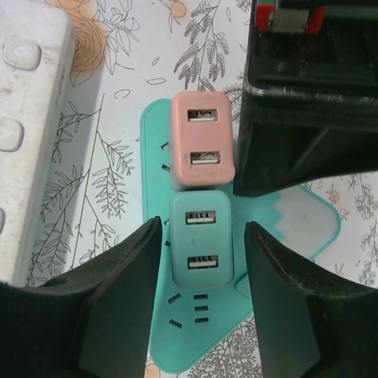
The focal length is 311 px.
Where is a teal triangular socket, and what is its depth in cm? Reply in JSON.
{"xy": [192, 331], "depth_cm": 16.6}
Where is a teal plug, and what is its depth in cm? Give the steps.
Pixel: (201, 239)
Edges: (199, 190), (203, 288)
Apparent size = sqrt((203 - 199)^2 + (288 - 190)^2) = 98 px
Real size ≈ 4.0 cm
Distance = focal length * real size / apparent size = 311 * 4.0 / 98 = 12.7 cm
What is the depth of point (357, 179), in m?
0.26
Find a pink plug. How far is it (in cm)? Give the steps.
Pixel: (201, 142)
Edges: (198, 91), (204, 186)
Apparent size = sqrt((204 - 198)^2 + (186 - 91)^2) = 95 px
Real size ≈ 4.0 cm
Distance = focal length * real size / apparent size = 311 * 4.0 / 95 = 13.1 cm
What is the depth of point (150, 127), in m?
0.17
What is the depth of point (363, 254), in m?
0.26
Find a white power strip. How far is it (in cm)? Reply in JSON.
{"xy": [1, 133], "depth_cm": 14.6}
